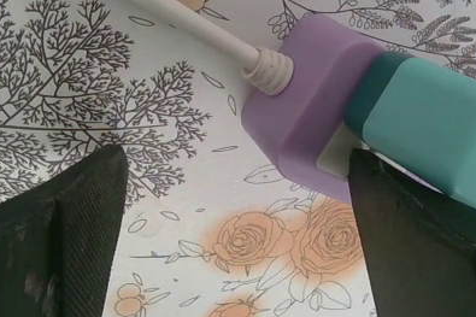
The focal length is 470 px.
[request] Which direction, right or left, would you tug the teal plug at [465, 135] to get it farther from the middle of the image?
[reply] right
[request] A curtain drawn sideways across the camera's view hides the teal plug at [465, 135] sooner than the purple plastic socket strip at [293, 125]. Was it drawn from the left or right?
[reply] right
